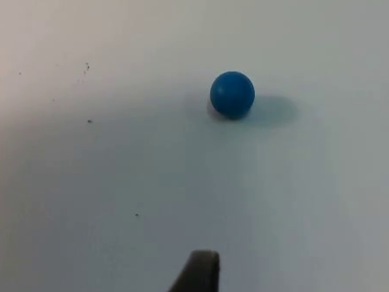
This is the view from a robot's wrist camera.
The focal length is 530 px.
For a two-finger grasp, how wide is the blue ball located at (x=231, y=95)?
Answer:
Maybe 4.0 centimetres.
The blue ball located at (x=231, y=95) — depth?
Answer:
46.6 centimetres, roughly.
